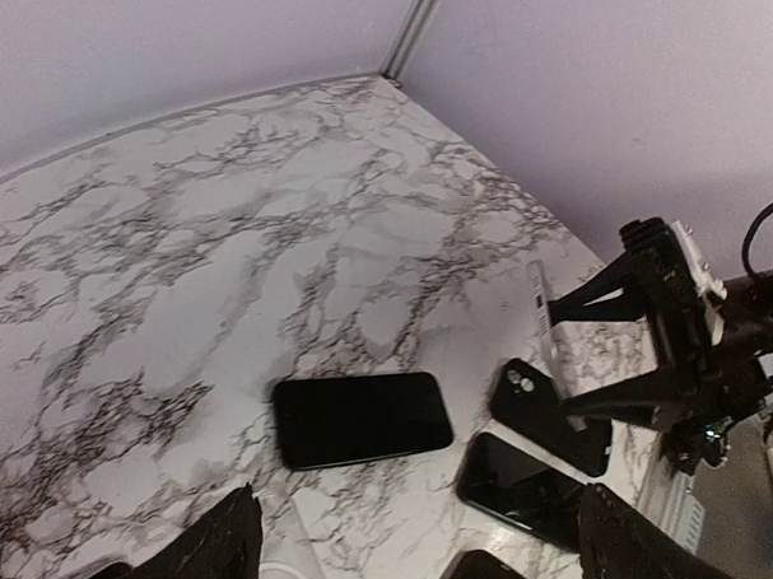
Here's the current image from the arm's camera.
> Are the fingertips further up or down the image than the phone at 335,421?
down
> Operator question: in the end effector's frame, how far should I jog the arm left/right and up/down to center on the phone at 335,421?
6.3 centimetres left, then 13.5 centimetres down
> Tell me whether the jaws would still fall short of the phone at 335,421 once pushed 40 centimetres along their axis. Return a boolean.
false
